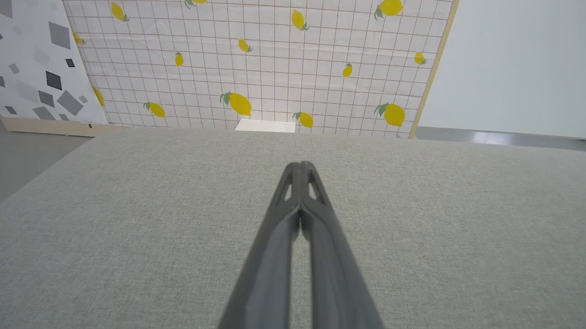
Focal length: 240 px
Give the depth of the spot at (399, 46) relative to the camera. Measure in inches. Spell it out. twenty-nine inches
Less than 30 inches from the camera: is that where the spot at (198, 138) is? yep
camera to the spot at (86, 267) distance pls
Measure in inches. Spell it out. eight inches
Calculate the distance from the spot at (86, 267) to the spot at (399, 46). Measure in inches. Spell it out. thirty-five inches
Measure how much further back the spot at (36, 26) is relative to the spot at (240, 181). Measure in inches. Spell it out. eighteen inches
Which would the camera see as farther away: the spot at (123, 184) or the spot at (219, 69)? the spot at (219, 69)
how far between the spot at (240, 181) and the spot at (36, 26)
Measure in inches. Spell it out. forty-two inches
